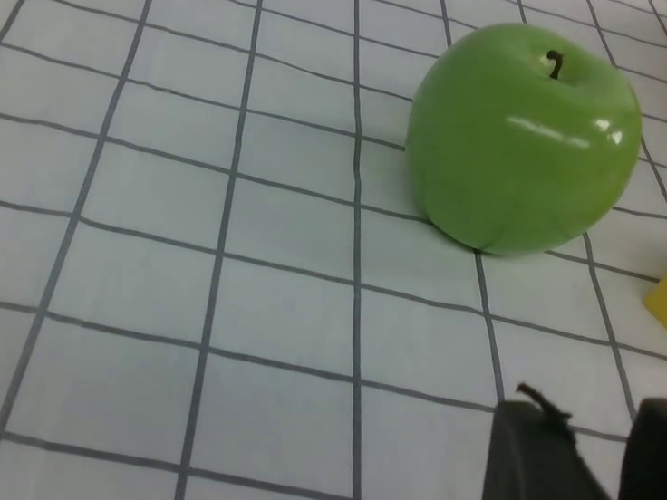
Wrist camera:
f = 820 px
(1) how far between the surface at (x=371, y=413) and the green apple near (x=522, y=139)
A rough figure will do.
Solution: 10 cm
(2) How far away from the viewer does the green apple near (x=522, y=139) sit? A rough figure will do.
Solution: 27 cm
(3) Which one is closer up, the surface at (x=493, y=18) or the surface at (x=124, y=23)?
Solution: the surface at (x=124, y=23)
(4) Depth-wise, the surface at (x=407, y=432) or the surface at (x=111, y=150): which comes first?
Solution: the surface at (x=407, y=432)
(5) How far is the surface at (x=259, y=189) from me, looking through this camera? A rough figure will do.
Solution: 30 cm
